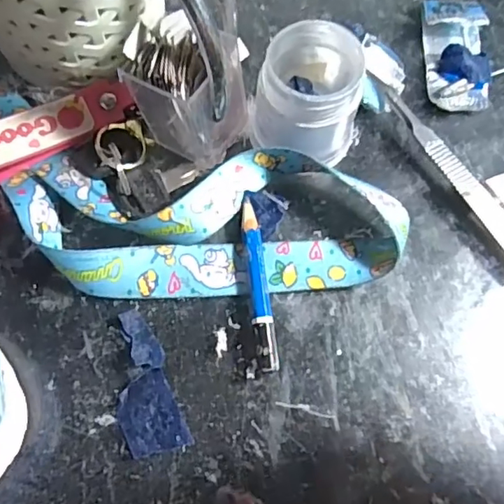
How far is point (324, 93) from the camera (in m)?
0.205
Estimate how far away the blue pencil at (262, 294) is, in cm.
21.5
